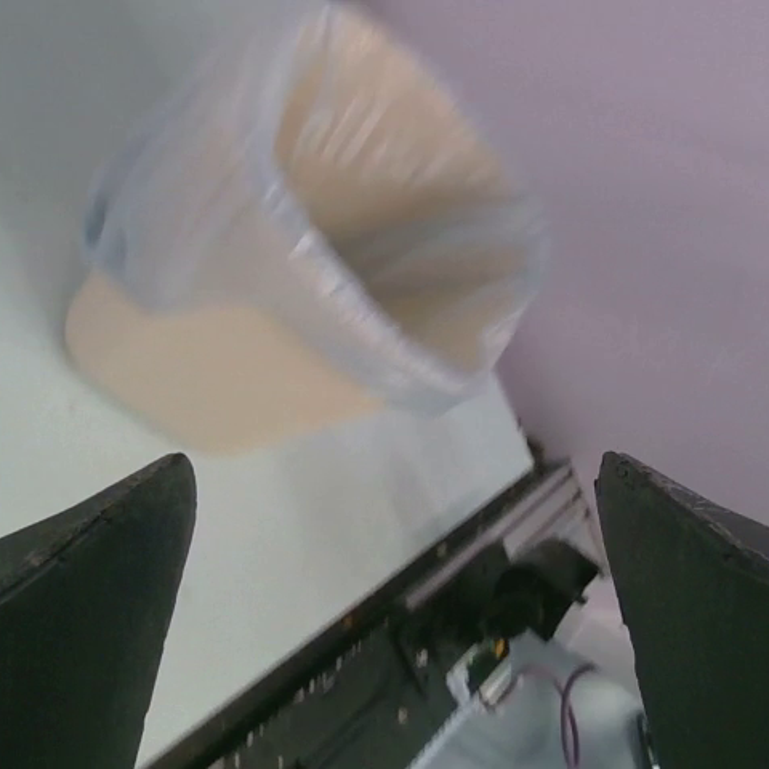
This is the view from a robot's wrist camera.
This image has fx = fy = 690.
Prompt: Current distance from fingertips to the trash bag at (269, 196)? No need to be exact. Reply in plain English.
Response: Distance from the fingertips to the trash bag at (269, 196): 8 inches.

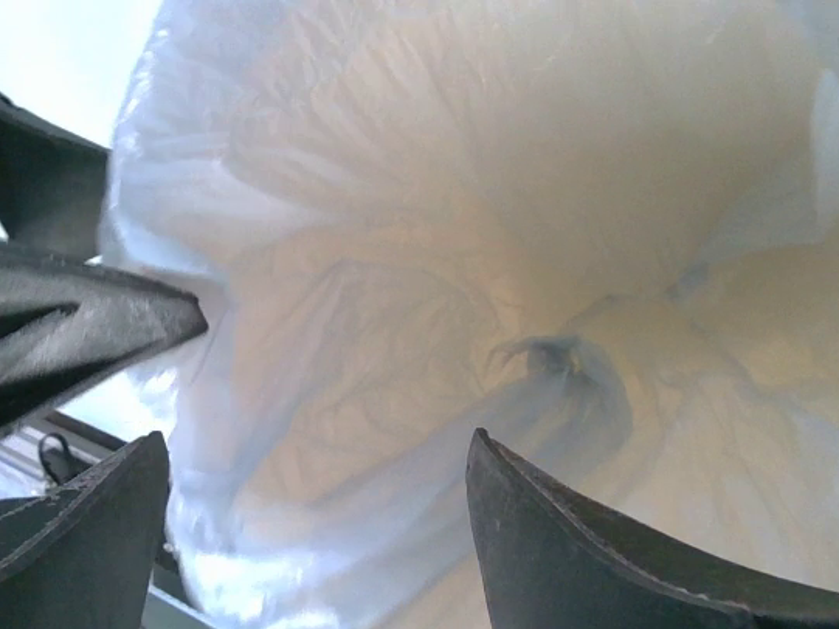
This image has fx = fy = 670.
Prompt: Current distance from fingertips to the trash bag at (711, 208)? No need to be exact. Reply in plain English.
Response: Distance from the fingertips to the trash bag at (711, 208): 12 inches.

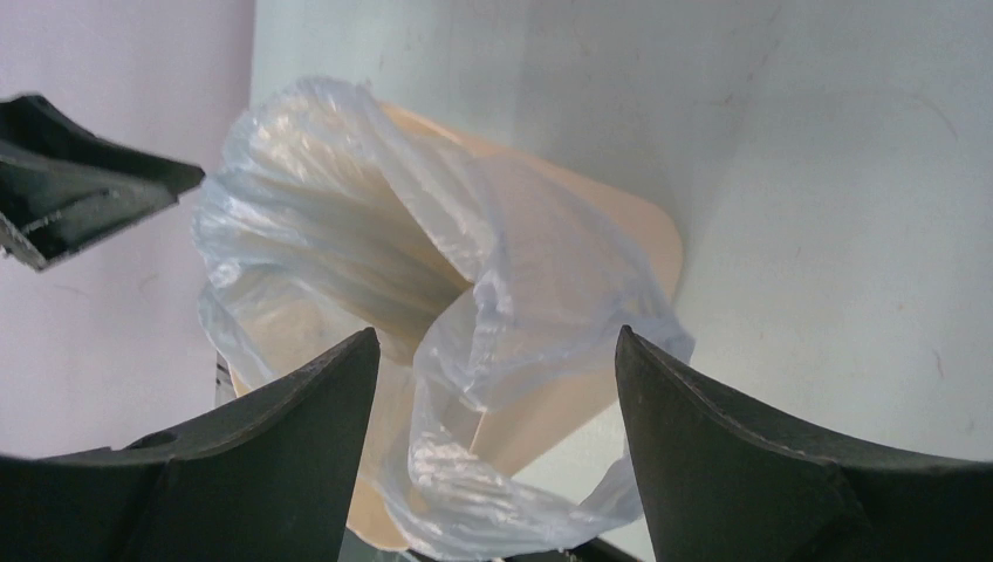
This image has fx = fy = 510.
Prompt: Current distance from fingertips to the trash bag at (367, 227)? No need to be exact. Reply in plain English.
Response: Distance from the fingertips to the trash bag at (367, 227): 7 inches.

